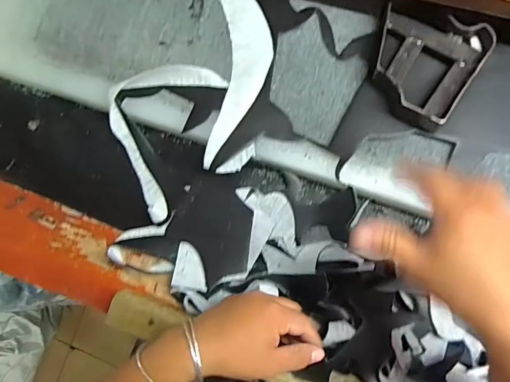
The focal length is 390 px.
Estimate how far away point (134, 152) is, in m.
0.443
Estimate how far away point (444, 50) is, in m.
0.393
